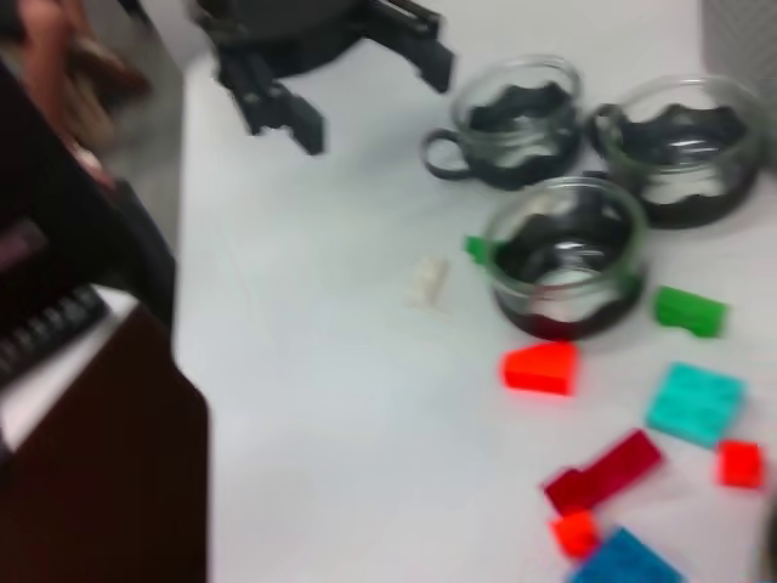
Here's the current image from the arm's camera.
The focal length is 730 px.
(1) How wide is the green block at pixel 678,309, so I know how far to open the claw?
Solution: 1.6 cm
